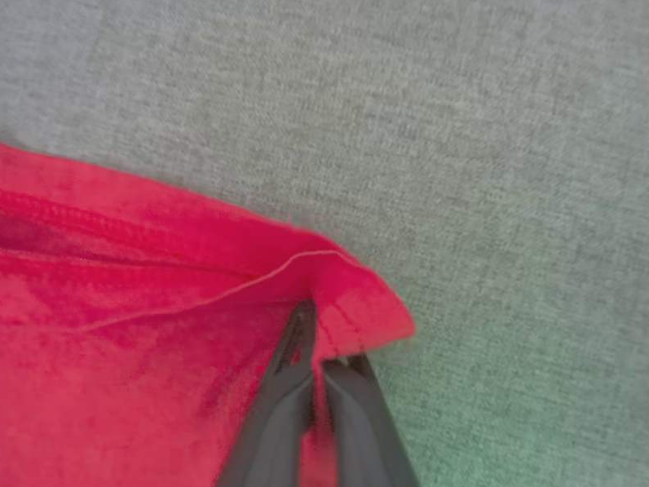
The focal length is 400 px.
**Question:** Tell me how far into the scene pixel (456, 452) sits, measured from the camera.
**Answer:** 3.4 in

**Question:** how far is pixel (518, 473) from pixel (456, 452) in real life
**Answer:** 0.6 in

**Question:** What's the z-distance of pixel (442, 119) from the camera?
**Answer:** 3.7 in

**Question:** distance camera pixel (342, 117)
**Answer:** 3.8 in

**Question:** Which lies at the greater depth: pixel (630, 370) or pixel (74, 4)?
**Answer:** Pixel (74, 4)

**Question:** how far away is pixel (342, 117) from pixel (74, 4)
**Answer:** 3.0 in

